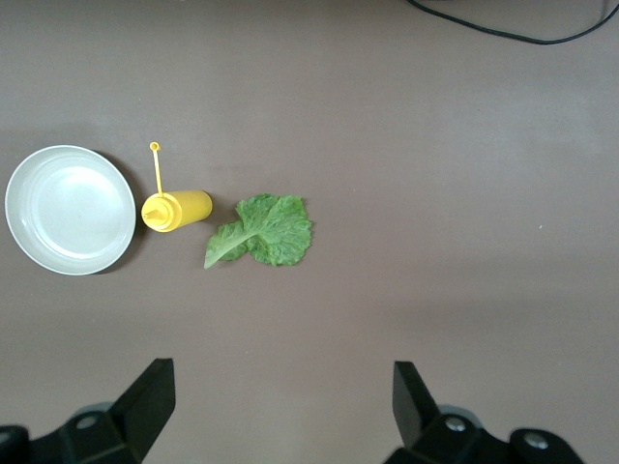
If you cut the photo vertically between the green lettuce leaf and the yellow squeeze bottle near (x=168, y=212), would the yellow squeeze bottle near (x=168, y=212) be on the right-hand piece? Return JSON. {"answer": "no"}
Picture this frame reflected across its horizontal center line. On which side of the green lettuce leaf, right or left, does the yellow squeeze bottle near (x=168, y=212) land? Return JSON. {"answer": "left"}
